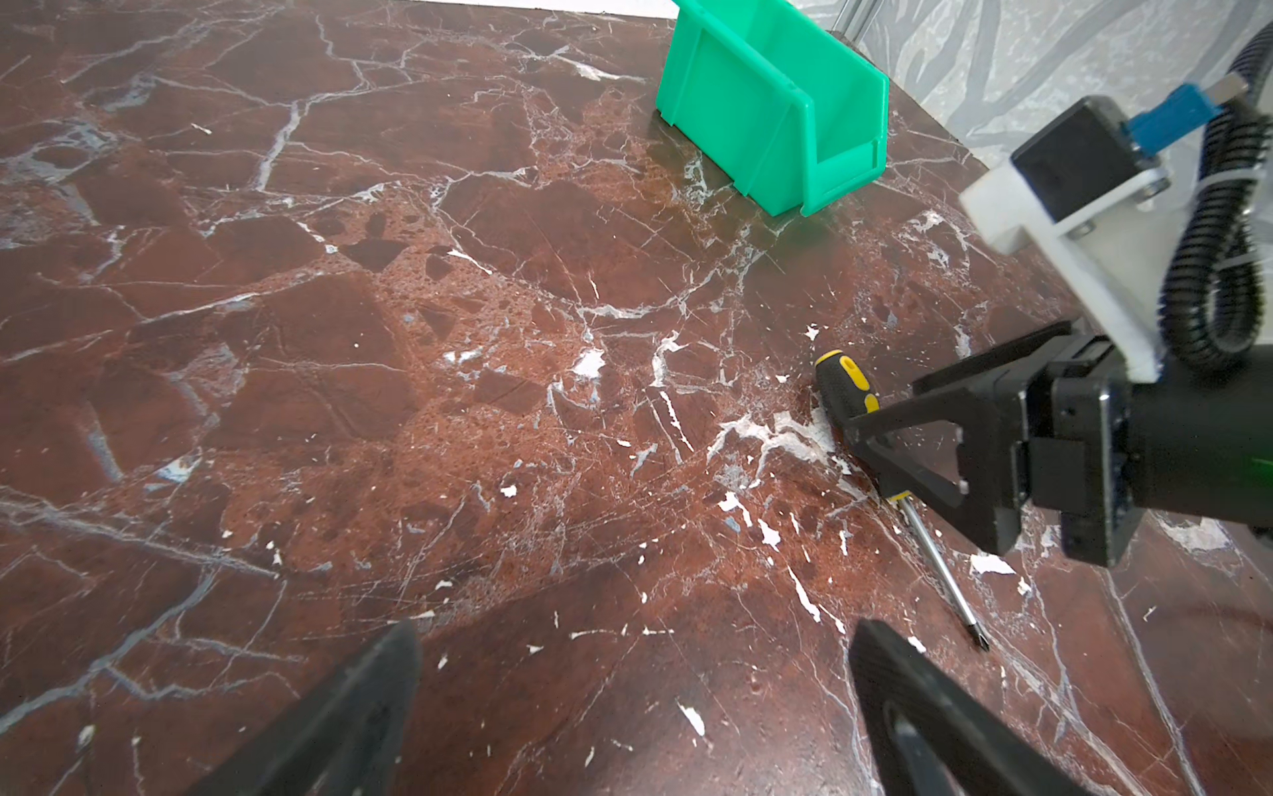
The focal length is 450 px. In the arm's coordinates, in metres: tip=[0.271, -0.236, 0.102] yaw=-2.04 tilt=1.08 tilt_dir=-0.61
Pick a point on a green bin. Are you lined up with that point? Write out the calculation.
Green bin: pixel (772, 103)
Where the gripper would land if lowered straight down: (568, 683)
Error right in the image ≈ 0.107 m
Error up in the image ≈ 0.317 m
Image right, in the arm's axes = (cos(yaw), sin(yaw)) = (cos(-2.04), sin(-2.04)) = (-0.452, -0.892)
Image up, in the arm's axes = (-sin(yaw), cos(yaw)) = (0.892, -0.452)
Move = error right × image right + error up × image up = 0.107 × (-0.452, -0.892) + 0.317 × (0.892, -0.452) = (0.234, -0.239) m
Goal = tip + move = (0.271, -0.236) + (0.234, -0.239) = (0.505, -0.475) m
Distance to move = √(0.234² + (-0.239)²) = 0.334 m
Lined up (within 0.02 m)? 0.334 ≥ 0.02, so no
